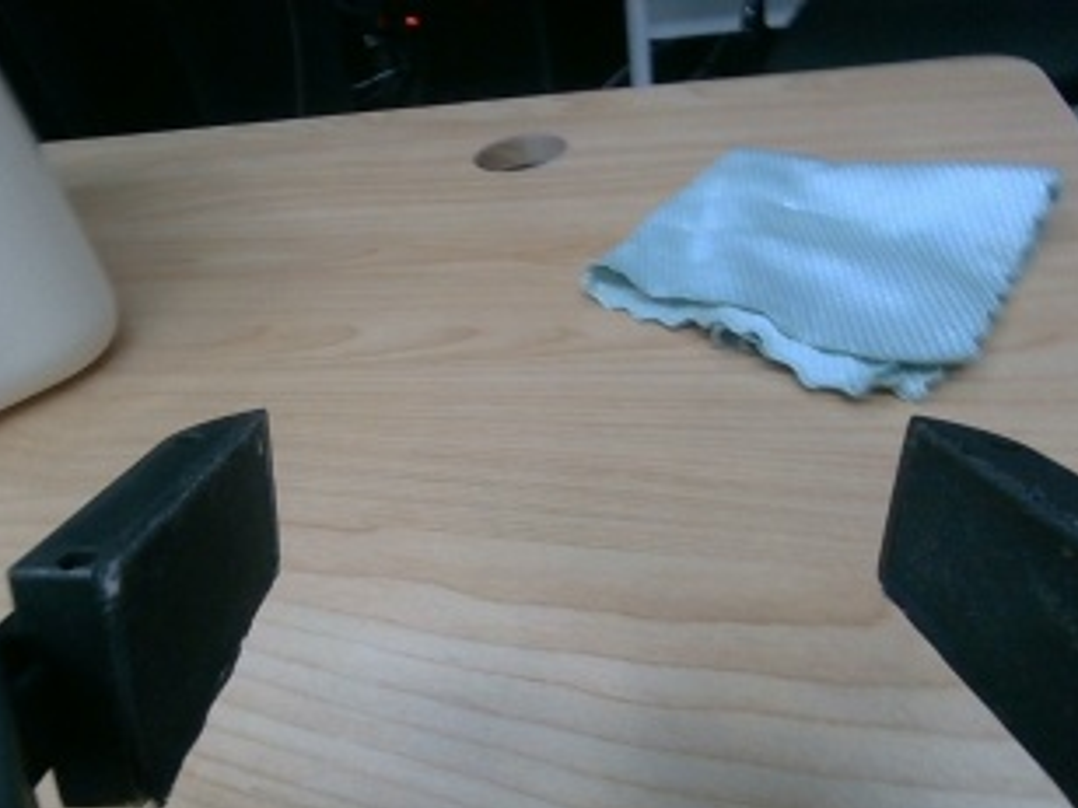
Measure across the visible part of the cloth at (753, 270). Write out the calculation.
Physical size ≈ 13.1 cm
Opposite edges: (593, 262), (1009, 285)
Apparent size = √((1009 − 593)² + (285 − 262)²) = 417 px
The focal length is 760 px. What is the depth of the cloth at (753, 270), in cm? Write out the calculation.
Depth = focal length × physical size ÷ apparent size = 760 × 13.1 ÷ 417 = 23.9 cm
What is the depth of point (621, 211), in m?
0.329
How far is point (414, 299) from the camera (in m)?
0.303
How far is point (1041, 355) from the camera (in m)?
0.217
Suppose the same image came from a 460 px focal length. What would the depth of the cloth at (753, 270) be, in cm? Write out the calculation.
Depth = focal length × physical size ÷ apparent size = 460 × 13.1 ÷ 417 = 14.5 cm
